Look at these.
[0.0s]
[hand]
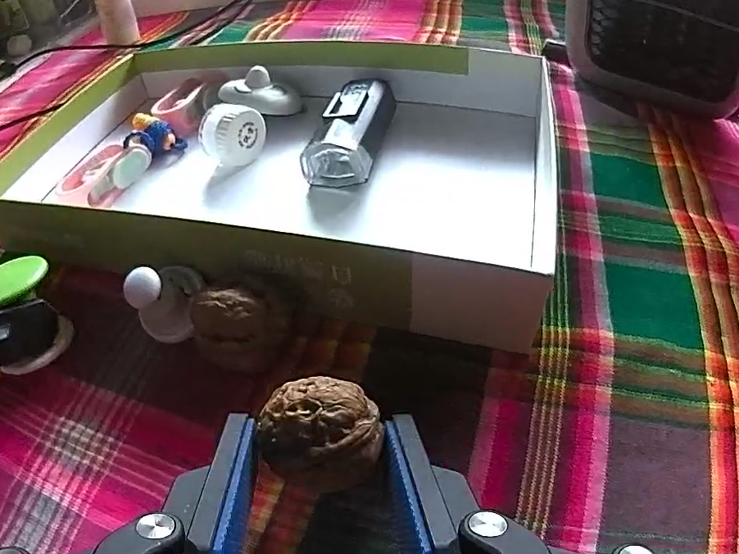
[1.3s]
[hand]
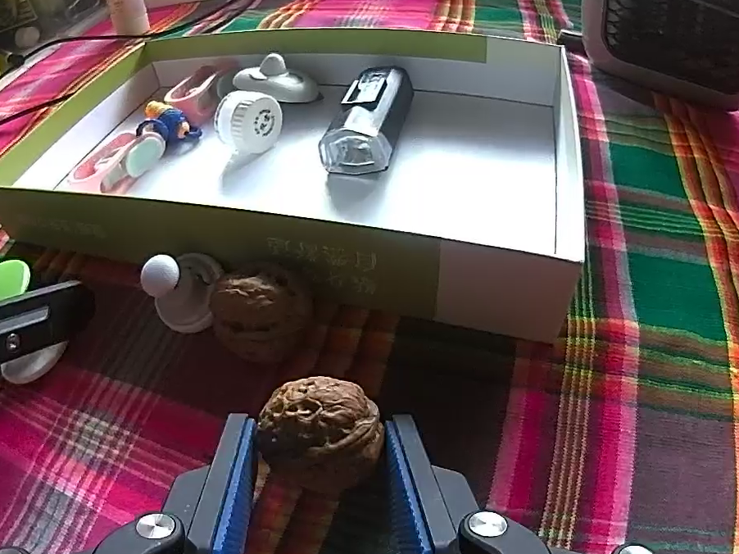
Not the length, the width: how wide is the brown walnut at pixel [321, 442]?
1.1 in

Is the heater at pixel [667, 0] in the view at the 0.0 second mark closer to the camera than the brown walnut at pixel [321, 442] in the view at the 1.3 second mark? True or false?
false

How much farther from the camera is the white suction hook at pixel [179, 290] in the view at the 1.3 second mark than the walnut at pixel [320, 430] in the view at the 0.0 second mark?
1.9 in

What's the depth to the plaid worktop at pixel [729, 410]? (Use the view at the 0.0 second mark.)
4.6 in

